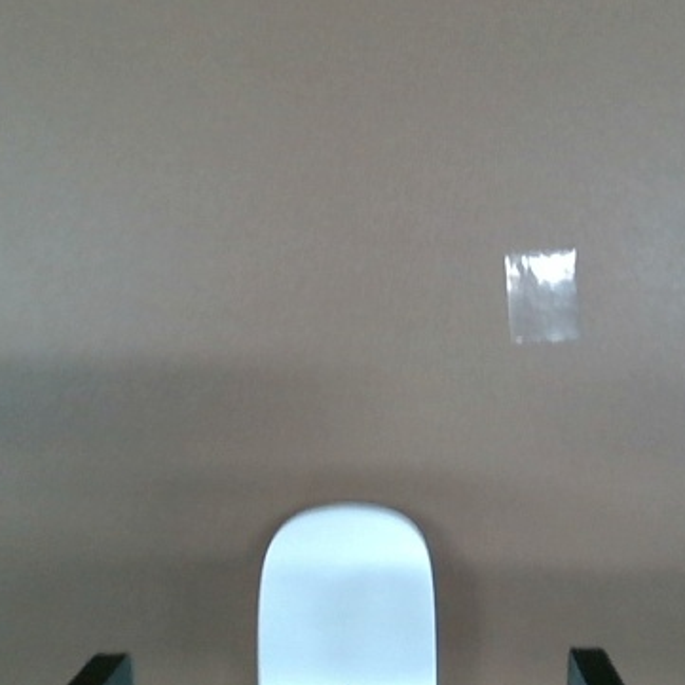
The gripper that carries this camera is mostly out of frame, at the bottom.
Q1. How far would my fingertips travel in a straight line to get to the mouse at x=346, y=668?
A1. The fingertips are 0.084 metres from the mouse at x=346, y=668.

